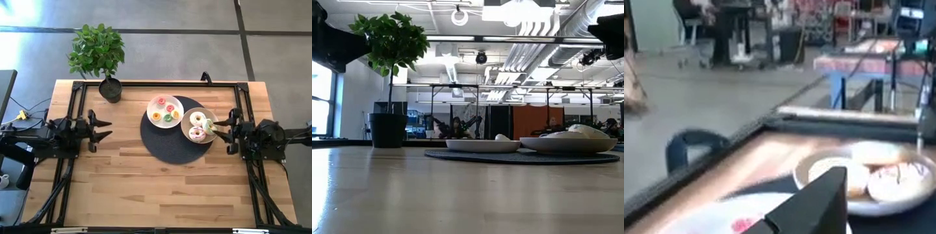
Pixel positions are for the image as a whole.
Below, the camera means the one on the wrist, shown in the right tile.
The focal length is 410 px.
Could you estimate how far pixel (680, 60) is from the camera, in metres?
I'd say 5.819 metres.

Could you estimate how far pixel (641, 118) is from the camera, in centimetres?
Looks like 414.6 centimetres.

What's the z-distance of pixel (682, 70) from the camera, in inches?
Estimated at 225.8 inches.

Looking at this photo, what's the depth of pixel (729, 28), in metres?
About 5.217 metres from the camera.

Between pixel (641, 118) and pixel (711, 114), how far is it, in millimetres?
About 681 millimetres, straight-line.

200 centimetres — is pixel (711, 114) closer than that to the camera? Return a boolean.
False

